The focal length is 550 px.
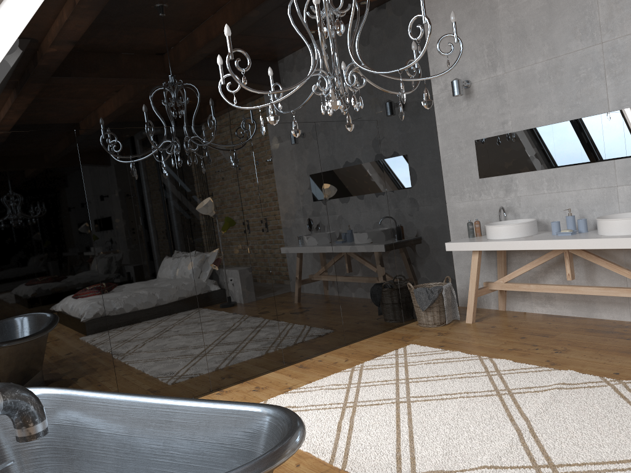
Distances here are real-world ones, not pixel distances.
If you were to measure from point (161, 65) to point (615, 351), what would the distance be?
3.78 m

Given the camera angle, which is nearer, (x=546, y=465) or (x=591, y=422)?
(x=546, y=465)

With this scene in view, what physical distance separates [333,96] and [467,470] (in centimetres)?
193

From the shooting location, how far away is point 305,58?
4.72 meters

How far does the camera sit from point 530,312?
5.14 metres

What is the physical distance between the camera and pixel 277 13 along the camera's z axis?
456cm

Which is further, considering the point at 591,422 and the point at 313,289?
the point at 313,289

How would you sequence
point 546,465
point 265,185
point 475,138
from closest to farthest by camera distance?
1. point 546,465
2. point 265,185
3. point 475,138

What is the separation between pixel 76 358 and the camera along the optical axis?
3.54 metres

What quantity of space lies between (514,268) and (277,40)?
9.90 ft

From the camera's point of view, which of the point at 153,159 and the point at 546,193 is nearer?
the point at 153,159

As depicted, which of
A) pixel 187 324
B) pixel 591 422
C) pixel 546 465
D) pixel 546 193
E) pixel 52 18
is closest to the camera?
pixel 546 465

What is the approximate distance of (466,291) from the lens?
5708 millimetres

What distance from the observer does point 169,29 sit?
3993 mm

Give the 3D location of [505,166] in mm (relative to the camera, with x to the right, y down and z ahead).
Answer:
(1779, -654, 5113)

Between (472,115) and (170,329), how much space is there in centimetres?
346

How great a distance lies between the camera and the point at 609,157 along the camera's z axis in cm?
436

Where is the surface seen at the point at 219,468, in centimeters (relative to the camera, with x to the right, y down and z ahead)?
(-38, 92, 215)

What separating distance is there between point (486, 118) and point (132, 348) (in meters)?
3.75

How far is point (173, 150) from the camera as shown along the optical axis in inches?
157

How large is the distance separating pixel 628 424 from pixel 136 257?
3.10m

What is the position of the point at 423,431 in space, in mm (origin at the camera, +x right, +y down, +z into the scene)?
(581, 1054, 2953)

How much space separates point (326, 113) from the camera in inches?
190
